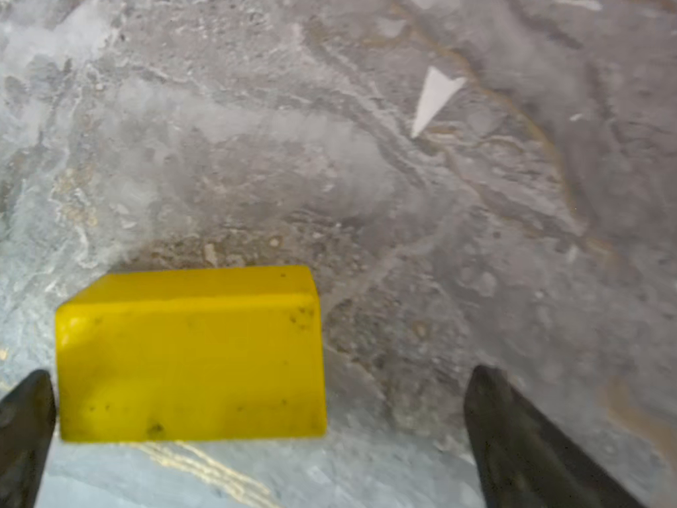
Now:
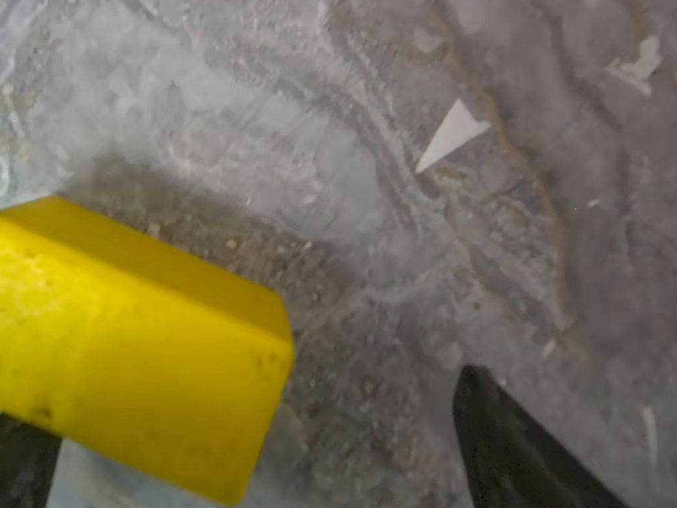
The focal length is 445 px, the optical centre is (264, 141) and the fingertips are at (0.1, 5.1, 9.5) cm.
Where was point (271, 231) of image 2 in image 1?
[304, 222]
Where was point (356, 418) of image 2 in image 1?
[418, 360]
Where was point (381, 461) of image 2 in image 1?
[450, 390]
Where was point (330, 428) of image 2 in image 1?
[398, 373]
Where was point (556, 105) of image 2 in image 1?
[518, 44]
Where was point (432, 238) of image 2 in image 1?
[441, 189]
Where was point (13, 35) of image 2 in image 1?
[62, 129]
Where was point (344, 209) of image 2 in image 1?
[360, 187]
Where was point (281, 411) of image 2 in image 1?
[348, 364]
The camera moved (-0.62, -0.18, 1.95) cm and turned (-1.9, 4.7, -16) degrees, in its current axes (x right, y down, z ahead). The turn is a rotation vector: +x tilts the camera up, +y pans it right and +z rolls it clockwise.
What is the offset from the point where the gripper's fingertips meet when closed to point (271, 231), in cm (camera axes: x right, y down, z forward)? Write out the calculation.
Match in image 1: (304, 222)
Lens distortion: small
Corrected for the turn = (304, 222) rotated by (1.9, -4.7, 16) degrees = (246, 210)
Disparity in x = 246 - 271 = -25 px
Pixels from centre = 246 - 264 = -18 px
Depth = (focal length · move right - pixels from centre · move ahead) / disparity = (445 · (-0.62) - (-18) · 1.95) / (-25) = (-275.9 - (-35.1)) / (-25) = -240.8 / (-25) = 9.6 cm
Right of the camera ≈ 0.2 cm
Down from the camera ≈ 1.8 cm
From the fingertips = (right, down, depth) - fingertips = (0.2, 1.8, 9.6) - (0.1, 5.1, 9.5) = (0.1, -3.3, 0.1) cm
Between the fingers? no
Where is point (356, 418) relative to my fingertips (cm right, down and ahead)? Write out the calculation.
Match in image 1: (418, 360)
Lens distortion: small
Corrected for the turn = (418, 360) rotated by (1.9, -4.7, 16) degrees = (315, 366)
Disparity in y = 366 - 418 = -52 px
Pixels from centre = 366 - 141 = 225 px
Depth = (focal length · move down - pixels from centre · move ahead) / disparity = (445 · (-0.18) - 225 · 1.95) / (-52) = (-80.1 - 438.75) / (-52) = -518.85 / (-52) = 10.0 cm
Right of the camera ≈ 2.1 cm
Down from the camera ≈ 5.8 cm
From the fingertips = (right, down, depth) - fingertips = (2.1, 5.8, 10.0) - (0.1, 5.1, 9.5) = (2.0, 0.7, 0.5) cm
Between the fingers? maybe
